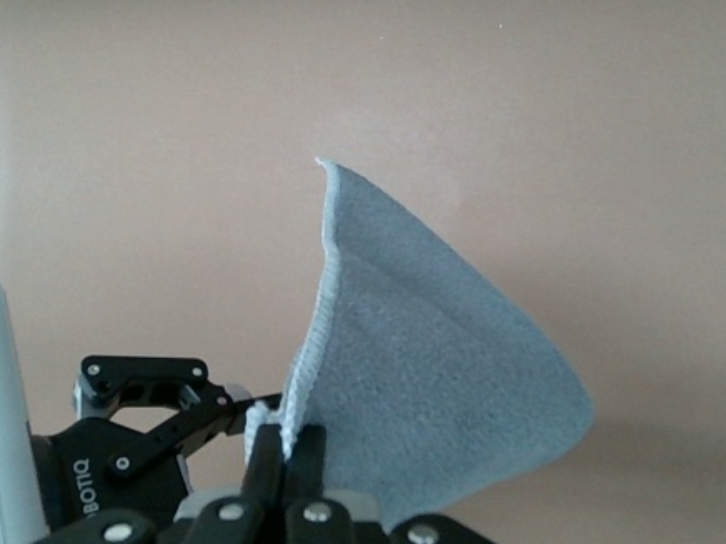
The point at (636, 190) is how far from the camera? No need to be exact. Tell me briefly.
The point at (636, 190) is at a depth of 478 millimeters.
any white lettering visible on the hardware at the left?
Yes, there is.
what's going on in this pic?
A grey-blue cloth with a pale stitched edge is at black gripper fingers, with another black gripper at the left and a plain beige-pink background.
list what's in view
A grey-blue cloth, black gripper parts, a pale cylindrical part at the left edge, and a plain beige-pink background.
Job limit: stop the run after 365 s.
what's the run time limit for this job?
365 s
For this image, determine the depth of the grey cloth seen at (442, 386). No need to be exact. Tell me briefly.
The distance from the camera to the grey cloth seen at (442, 386) is 181 millimeters.
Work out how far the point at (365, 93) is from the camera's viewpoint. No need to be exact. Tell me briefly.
The z-distance from the camera to the point at (365, 93) is 530 millimeters.
